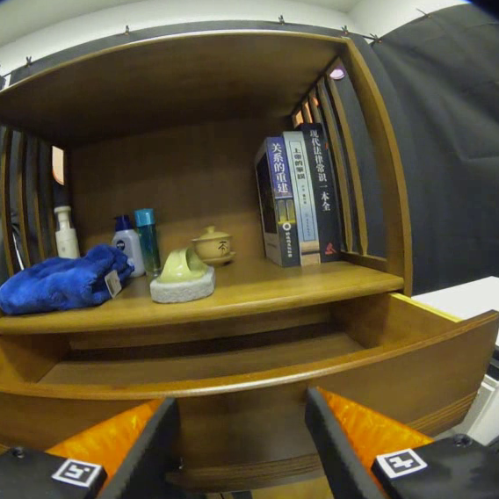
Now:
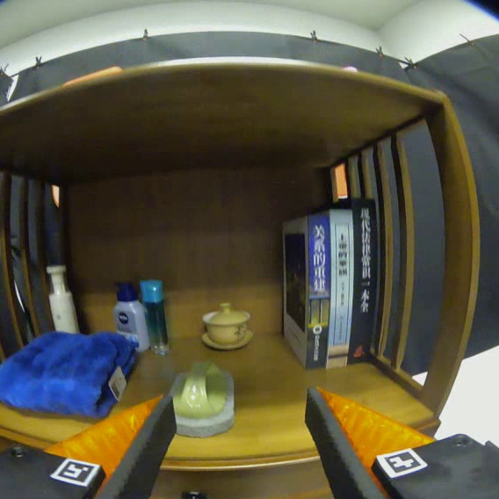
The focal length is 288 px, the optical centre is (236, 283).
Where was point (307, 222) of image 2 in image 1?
[267, 142]
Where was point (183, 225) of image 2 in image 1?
[169, 170]
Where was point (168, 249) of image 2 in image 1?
[158, 191]
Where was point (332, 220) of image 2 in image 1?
[286, 138]
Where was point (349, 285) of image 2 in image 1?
[308, 188]
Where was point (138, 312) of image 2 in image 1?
[133, 237]
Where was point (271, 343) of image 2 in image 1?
[254, 262]
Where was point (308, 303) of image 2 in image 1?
[276, 204]
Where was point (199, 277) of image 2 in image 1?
[187, 212]
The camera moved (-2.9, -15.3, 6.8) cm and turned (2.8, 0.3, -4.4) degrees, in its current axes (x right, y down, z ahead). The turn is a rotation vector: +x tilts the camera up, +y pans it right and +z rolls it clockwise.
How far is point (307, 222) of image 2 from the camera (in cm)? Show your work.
In image 1: (267, 142)
Lens distortion: too large to triangulate
Depth by eye: about 37.8 cm
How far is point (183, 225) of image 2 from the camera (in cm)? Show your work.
In image 1: (169, 170)
Lens distortion: too large to triangulate
Depth by eye: about 56.2 cm
